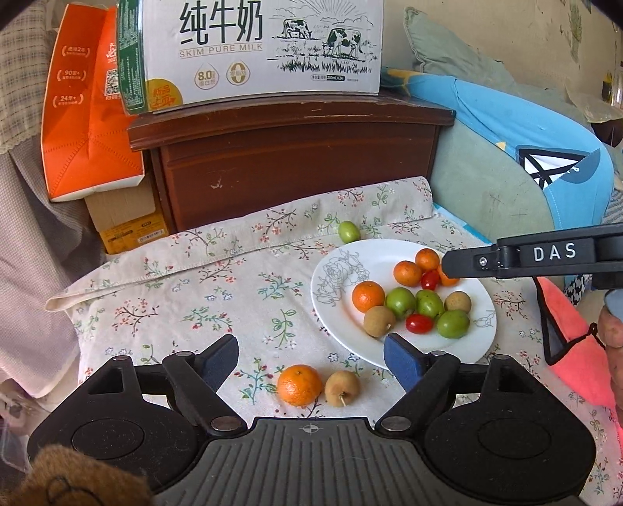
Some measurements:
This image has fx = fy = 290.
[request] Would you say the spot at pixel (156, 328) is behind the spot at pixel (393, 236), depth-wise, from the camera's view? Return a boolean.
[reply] False
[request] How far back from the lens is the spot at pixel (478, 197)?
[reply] 420mm
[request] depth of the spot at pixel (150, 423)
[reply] 53mm
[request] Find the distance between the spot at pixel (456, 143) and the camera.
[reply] 430mm
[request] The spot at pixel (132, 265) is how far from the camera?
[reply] 306mm
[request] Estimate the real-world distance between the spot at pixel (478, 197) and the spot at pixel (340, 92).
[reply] 281mm
